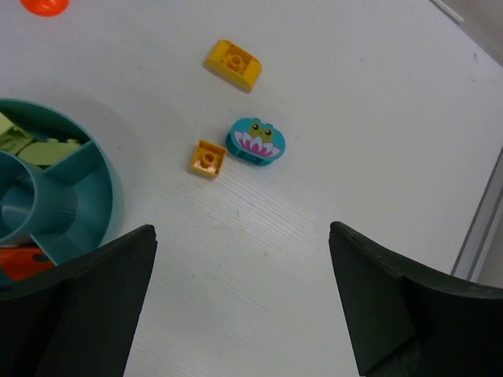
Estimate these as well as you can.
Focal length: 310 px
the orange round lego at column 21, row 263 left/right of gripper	left
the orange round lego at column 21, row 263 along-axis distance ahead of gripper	4cm
